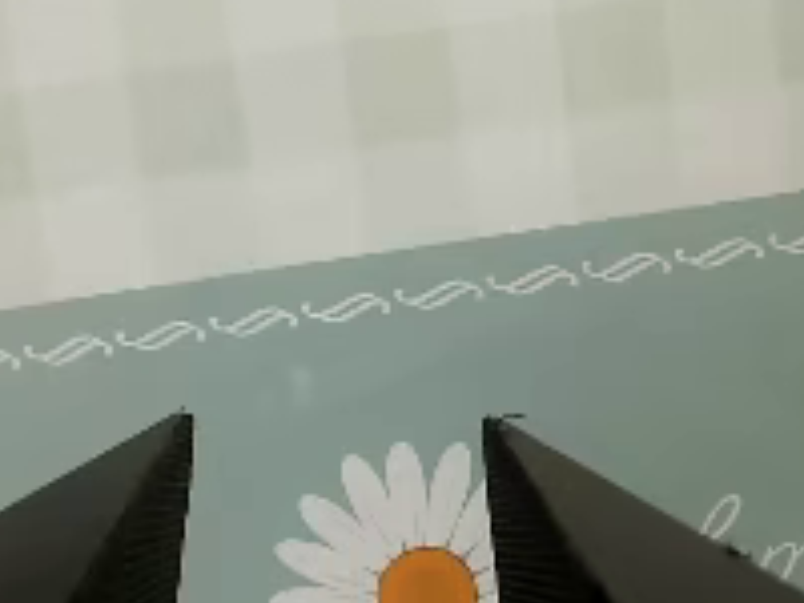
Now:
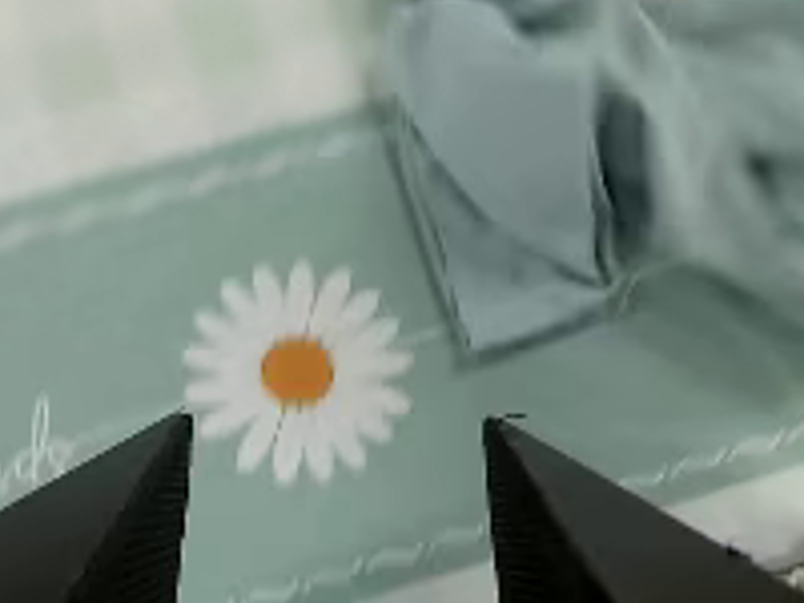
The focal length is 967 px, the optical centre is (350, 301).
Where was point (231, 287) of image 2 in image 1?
[356, 466]
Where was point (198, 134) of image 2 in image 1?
[342, 249]
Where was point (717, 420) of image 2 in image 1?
out of view
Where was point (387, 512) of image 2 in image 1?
out of view
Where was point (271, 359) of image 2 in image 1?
[397, 576]
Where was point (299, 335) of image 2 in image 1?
[438, 548]
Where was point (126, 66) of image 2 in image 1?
[257, 142]
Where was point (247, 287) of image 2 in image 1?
[378, 468]
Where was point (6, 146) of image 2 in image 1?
[80, 232]
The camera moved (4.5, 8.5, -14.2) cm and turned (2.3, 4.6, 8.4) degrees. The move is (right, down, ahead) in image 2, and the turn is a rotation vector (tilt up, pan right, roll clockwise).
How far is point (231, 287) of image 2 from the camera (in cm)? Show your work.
In image 1: (356, 466)
Lens distortion: small
With the camera's turn undone = (356, 466) rotated by (-2.3, -4.6, -8.4) degrees = (305, 509)
Disparity in y = 509 - 287 = 222 px
Pixels from centre = 509 - 301 = 208 px
Depth = (focal length · move down - pixels from centre · move ahead) / disparity = (967 · 8.5 - 208 · (-14.2)) / 222 = (8219.5 - (-2953.6)) / 222 = 11173.1 / 222 = 50.3 cm
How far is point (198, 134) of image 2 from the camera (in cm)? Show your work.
In image 1: (342, 249)
Lens distortion: small
With the camera's turn undone = (342, 249) rotated by (-2.3, -4.6, -8.4) degrees = (260, 295)
Disparity in y = 295 - 134 = 161 px
Pixels from centre = 295 - 301 = -6 px
Depth = (focal length · move down - pixels from centre · move ahead) / disparity = (967 · 8.5 - (-6) · (-14.2)) / 161 = (8219.5 - 85.2) / 161 = 8134.3 / 161 = 50.5 cm
